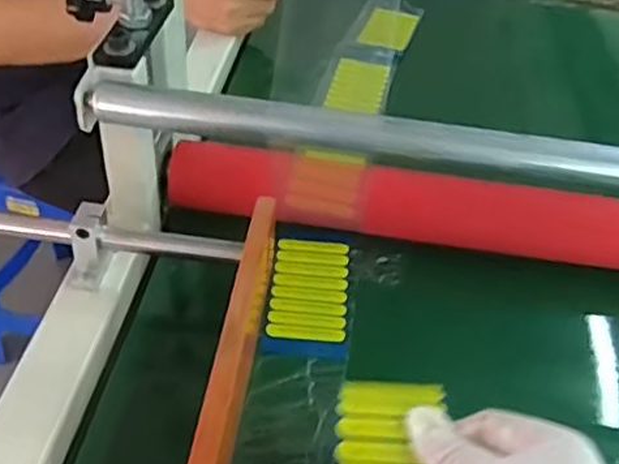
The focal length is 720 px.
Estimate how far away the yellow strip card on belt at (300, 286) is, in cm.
50.1
